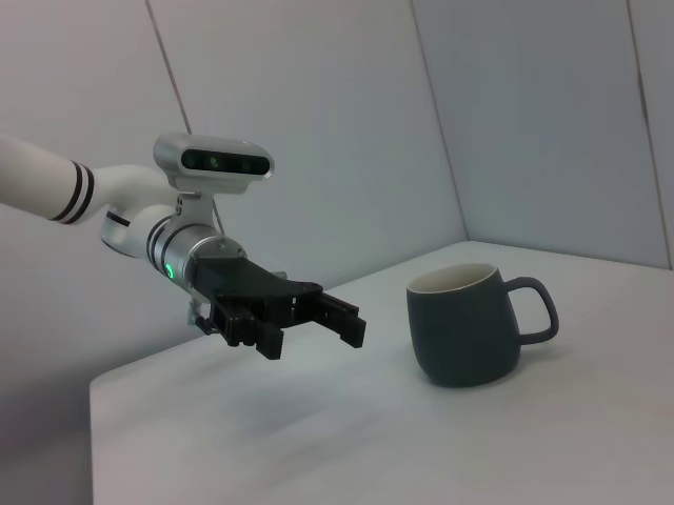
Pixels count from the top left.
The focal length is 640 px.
Between the grey cup near (469, 323) and the point at (226, 16), how far is it, in centimeters? Tell me briefly.
Answer: Somewhere around 58cm.
Compared to the grey cup near (469, 323), how much farther from the lens is the point at (46, 240), in centimeters? Tell me briefly.
Answer: by 30cm
Estimate the true distance between the point at (175, 223) and the point at (46, 240). (Unit: centimeters) Answer in a sentence.
Answer: It's about 35cm.
What is the depth value of the point at (219, 306), in centimeters? Tell me briefly.
Answer: Around 45cm.
Compute the depth of the point at (175, 223) in camera coordinates. (Unit: centimeters) Answer in a sentence.
Answer: The depth is 56cm.
What's the depth of the point at (147, 350) in this frame, in centimeters? Answer in a sentence.
Answer: I'd estimate 88cm.
